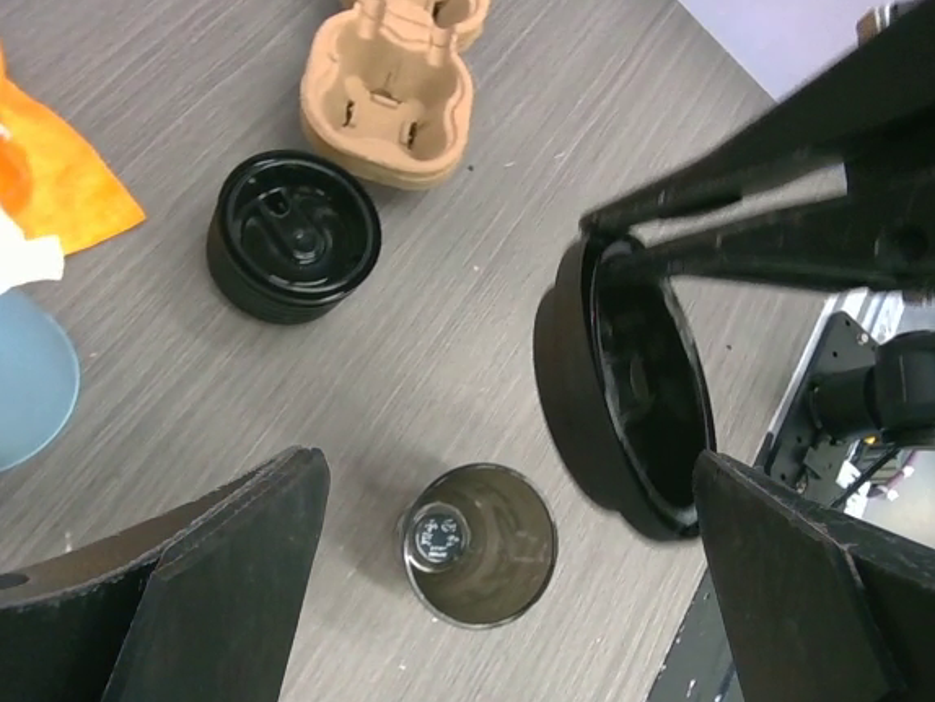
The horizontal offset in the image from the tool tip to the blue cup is 0.226 m left.
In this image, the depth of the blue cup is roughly 0.301 m.
